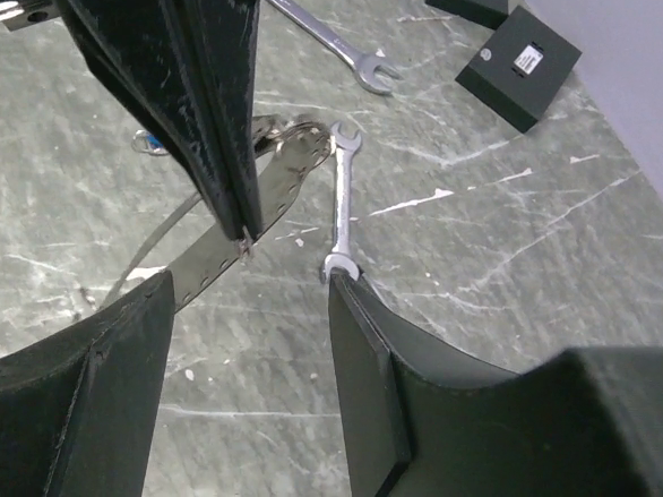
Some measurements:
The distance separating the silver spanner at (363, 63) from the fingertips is 436 mm.
